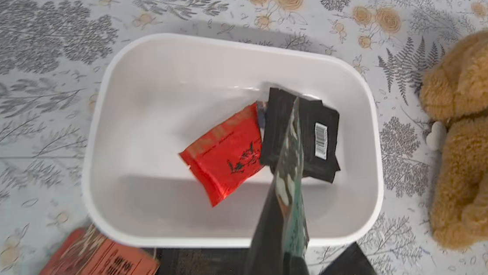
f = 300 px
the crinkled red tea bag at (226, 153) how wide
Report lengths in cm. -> 7.1 centimeters
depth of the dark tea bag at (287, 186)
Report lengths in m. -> 0.120 meters
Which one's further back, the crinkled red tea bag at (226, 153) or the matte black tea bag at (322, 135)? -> the matte black tea bag
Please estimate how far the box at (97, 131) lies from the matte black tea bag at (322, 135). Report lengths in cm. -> 21.1 centimeters
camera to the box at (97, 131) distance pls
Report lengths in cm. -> 22.2 centimeters
